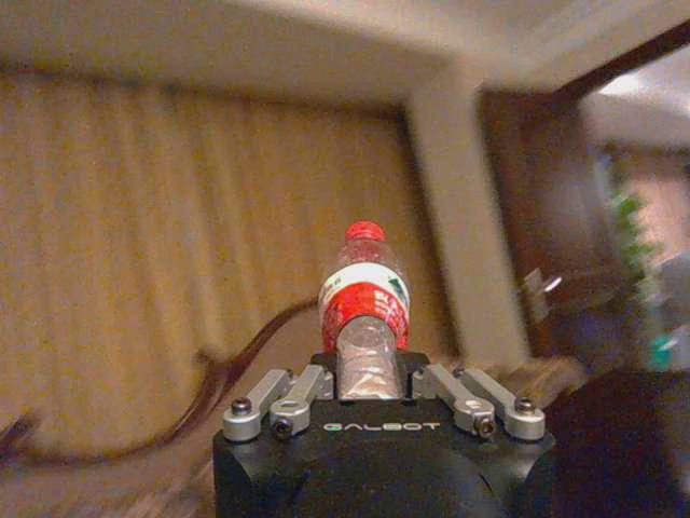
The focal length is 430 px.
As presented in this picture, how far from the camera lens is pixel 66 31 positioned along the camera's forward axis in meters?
1.343

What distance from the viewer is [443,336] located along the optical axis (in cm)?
235.2

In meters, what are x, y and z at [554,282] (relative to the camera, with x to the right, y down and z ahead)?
(0.910, 0.075, 1.846)

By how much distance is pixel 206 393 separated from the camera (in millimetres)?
1353

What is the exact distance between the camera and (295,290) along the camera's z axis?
199.1cm

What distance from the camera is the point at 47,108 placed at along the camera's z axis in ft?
4.931

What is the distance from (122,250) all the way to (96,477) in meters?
0.794

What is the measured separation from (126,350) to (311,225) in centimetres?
96.2

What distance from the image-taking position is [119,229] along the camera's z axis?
1563mm

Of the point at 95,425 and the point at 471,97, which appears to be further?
the point at 471,97

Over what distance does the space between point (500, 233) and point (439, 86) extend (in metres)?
0.799

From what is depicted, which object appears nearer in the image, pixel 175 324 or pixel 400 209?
pixel 175 324

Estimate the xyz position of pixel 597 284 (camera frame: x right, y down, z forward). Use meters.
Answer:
(1.191, 0.092, 1.997)

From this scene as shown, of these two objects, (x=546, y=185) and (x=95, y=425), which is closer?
(x=95, y=425)

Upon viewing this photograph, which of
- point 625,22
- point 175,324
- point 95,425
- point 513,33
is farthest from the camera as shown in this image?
point 513,33

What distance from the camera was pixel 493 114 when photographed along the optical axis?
6.118 ft

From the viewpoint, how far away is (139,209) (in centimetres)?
161.3

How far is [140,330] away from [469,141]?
1614mm

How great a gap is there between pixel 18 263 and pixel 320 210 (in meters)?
1.224

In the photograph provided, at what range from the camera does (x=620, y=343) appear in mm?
2061

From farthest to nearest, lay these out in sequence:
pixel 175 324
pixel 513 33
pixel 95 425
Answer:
pixel 513 33 > pixel 175 324 > pixel 95 425

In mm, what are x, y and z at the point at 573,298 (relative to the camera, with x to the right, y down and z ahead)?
(1022, 150, 1903)

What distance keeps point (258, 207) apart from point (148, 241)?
49.5cm
